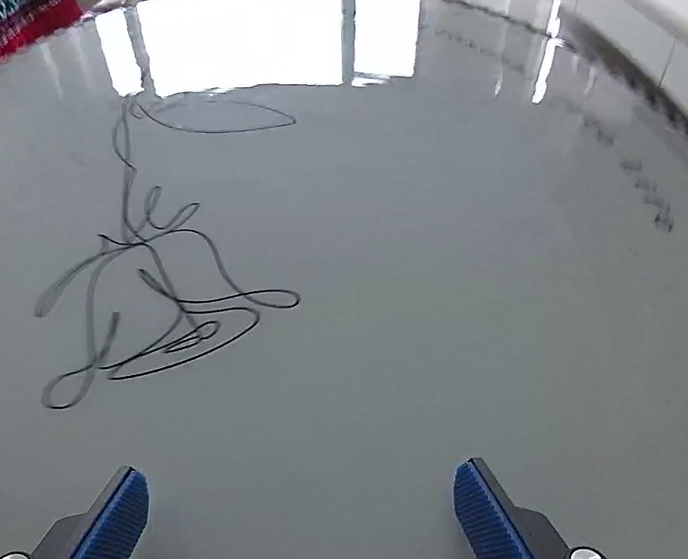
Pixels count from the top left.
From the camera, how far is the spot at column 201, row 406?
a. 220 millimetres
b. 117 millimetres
b
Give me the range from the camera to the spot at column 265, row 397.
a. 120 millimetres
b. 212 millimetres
a
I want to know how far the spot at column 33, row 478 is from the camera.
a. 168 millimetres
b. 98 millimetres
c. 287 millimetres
b
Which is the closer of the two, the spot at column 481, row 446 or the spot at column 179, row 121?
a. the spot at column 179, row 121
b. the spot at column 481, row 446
b
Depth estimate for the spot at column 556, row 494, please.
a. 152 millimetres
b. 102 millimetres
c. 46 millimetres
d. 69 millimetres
b
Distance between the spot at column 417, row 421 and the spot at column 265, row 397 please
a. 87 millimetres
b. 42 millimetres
b
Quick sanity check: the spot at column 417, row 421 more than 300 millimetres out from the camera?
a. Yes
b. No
b
